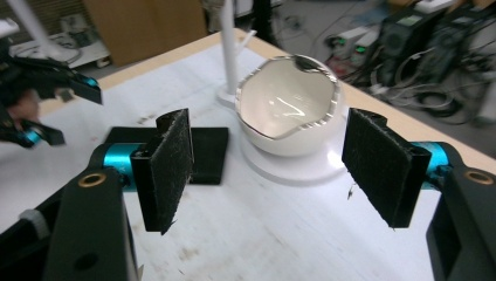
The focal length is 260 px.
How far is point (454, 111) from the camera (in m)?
1.33
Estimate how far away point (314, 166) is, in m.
0.33
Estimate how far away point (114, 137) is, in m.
0.38
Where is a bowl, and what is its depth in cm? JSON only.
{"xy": [288, 102], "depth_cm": 36.9}
